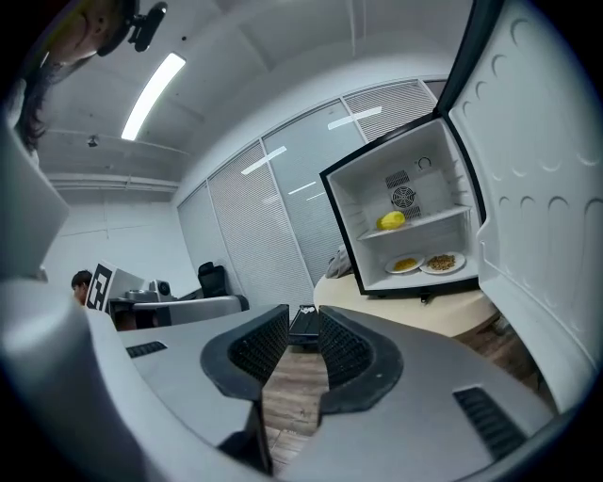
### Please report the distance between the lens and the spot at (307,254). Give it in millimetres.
Close to 1592 mm.

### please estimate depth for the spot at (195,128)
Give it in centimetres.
192.8 cm.

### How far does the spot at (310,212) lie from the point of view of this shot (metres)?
Approximately 1.526 m.

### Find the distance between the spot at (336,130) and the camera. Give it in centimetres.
132.7 cm.

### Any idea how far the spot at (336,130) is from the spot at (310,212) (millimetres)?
972 mm

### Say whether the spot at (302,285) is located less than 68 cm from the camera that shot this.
Nope.

